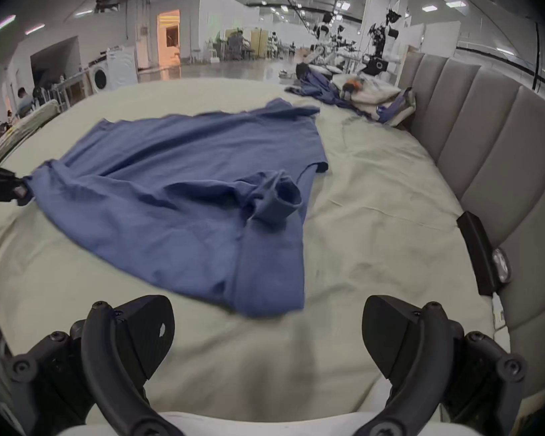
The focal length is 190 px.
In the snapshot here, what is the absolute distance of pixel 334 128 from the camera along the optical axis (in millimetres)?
412

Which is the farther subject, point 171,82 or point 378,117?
point 171,82

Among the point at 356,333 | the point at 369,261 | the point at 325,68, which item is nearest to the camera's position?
the point at 356,333

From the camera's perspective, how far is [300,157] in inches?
11.50

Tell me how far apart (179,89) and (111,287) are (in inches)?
30.46

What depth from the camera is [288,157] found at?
292mm

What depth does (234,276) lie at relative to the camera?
15.6cm

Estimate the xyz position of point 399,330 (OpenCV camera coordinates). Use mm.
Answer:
(52, 45, 57)

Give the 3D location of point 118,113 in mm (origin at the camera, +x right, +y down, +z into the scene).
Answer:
(-495, -334, 413)

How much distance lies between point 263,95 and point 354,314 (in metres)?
0.65

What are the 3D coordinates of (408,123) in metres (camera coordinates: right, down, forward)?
(0.507, -0.344, 0.526)

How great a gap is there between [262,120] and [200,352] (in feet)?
1.32

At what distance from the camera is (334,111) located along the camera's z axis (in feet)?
1.72

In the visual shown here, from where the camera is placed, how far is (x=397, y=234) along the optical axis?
22.1 cm

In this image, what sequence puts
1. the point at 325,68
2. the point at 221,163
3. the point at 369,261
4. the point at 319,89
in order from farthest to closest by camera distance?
the point at 325,68 → the point at 319,89 → the point at 221,163 → the point at 369,261

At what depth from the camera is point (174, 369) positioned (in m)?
0.11

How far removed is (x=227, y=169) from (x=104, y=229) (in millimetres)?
189

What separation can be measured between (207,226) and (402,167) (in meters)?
0.40

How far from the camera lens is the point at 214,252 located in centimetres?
17.9

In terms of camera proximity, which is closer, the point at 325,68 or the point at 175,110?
the point at 175,110

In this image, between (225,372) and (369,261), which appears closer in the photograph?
(225,372)

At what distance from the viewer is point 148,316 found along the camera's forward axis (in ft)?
0.22

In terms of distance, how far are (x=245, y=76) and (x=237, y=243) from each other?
13.545ft
